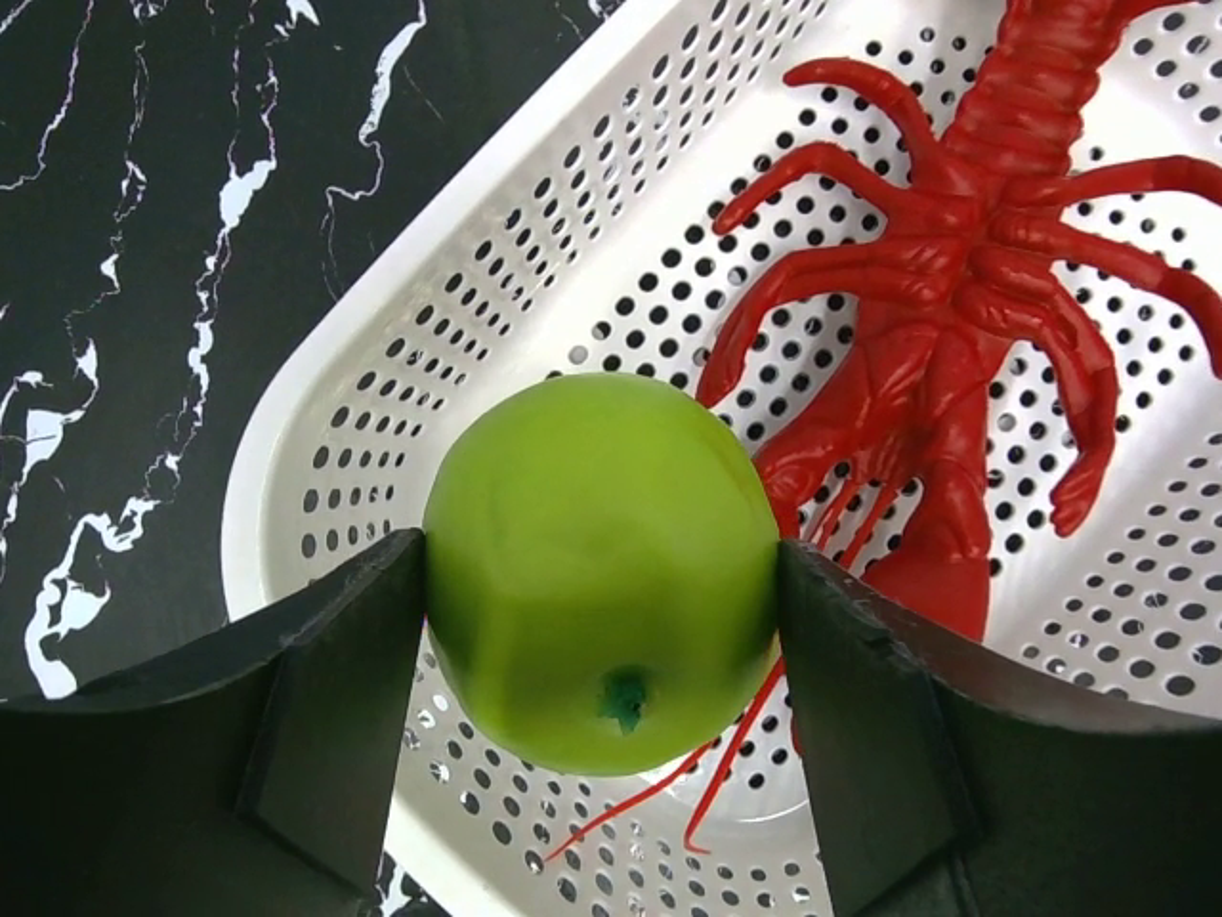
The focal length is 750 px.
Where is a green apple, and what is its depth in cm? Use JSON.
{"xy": [602, 570], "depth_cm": 11.9}
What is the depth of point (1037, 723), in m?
0.059
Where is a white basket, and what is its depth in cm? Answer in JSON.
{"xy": [573, 230], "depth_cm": 23.3}
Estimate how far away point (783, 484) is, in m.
0.240
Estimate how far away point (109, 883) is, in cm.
6.1
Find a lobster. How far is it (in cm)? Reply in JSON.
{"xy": [955, 287], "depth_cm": 22.6}
